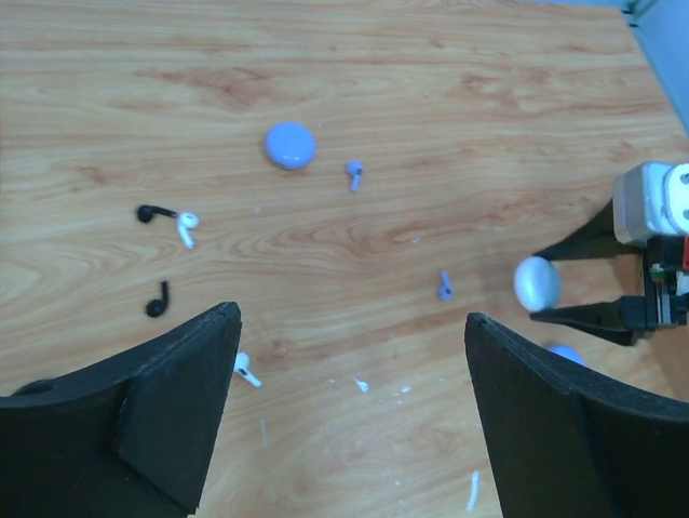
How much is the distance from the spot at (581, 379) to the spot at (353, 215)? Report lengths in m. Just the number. 0.360
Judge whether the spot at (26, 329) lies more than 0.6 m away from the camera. no
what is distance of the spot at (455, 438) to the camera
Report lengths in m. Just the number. 0.385
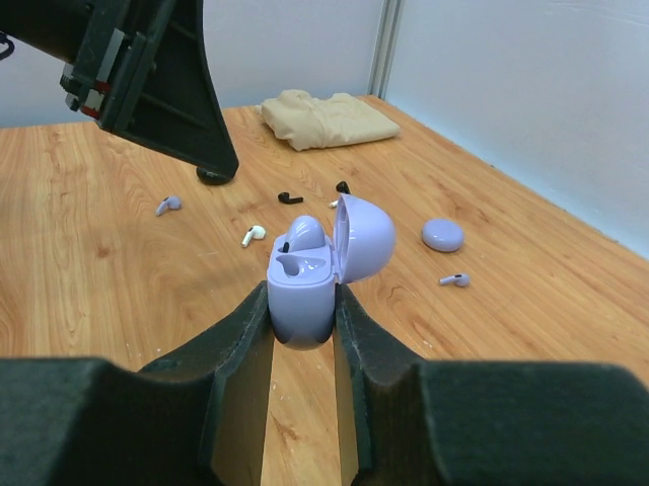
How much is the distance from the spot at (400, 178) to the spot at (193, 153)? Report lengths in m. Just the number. 0.407
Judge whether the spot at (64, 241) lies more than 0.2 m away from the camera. yes
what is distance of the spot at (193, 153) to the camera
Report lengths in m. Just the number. 0.241
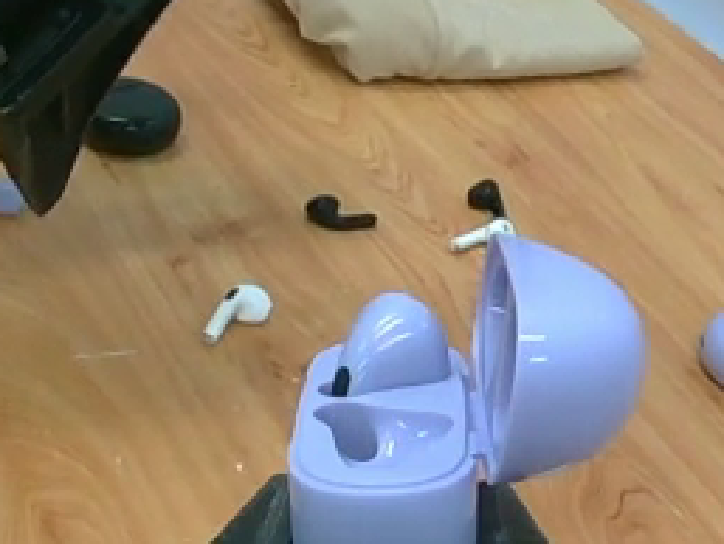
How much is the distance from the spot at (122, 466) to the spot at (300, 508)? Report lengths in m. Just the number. 0.265
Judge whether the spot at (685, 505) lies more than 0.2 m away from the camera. yes
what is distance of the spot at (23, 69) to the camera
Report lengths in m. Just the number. 0.354
